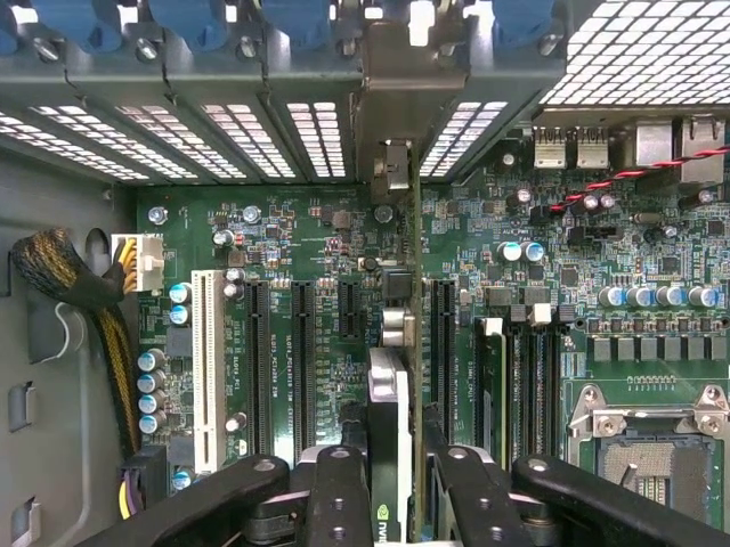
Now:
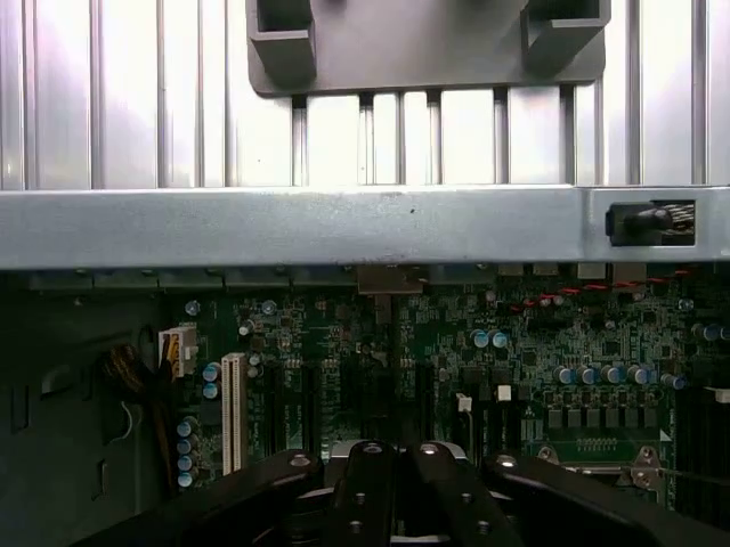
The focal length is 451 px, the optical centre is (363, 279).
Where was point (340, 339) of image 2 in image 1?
[339, 253]
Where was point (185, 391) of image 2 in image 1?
[149, 318]
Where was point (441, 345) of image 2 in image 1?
[463, 261]
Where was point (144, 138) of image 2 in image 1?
hidden
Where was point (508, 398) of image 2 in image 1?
[546, 318]
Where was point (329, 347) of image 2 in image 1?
[325, 263]
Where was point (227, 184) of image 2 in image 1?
hidden
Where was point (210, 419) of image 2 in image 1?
[178, 351]
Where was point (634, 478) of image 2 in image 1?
[699, 422]
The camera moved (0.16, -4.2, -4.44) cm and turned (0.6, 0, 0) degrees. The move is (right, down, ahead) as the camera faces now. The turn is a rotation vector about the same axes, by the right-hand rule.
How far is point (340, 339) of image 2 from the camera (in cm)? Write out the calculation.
Match in image 1: (339, 253)
Lens distortion: small
Without the rotation = (339, 253) rotated by (-0.6, 0, 0) degrees = (339, 258)
Disparity in y = 258 - 339 = -81 px
Pixels from centre = 258 - 279 = -21 px
Depth = (focal length · move down - pixels from centre · move ahead) / disparity = (451 · (-4.2) - (-21) · (-4.44)) / (-81) = (-1894.2 - 93.24) / (-81) = -1987.44 / (-81) = 24.5 cm
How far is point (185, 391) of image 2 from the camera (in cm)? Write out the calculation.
Match in image 1: (149, 318)
Lens distortion: small
Without the rotation = (149, 318) rotated by (-0.6, 0, 0) degrees = (149, 323)
Disparity in y = 323 - 391 = -68 px
Pixels from centre = 323 - 279 = 44 px
Depth = (focal length · move down - pixels from centre · move ahead) / disparity = (451 · (-4.2) - 44 · (-4.44)) / (-68) = (-1894.2 - (-195.36)) / (-68) = -1698.84 / (-68) = 25.0 cm
